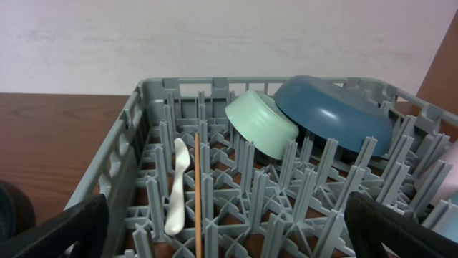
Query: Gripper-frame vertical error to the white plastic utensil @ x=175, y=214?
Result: 12.0 centimetres down
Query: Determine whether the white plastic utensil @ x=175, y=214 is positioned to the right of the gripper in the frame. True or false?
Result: False
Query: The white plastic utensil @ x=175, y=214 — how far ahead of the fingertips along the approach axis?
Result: 11.9 centimetres
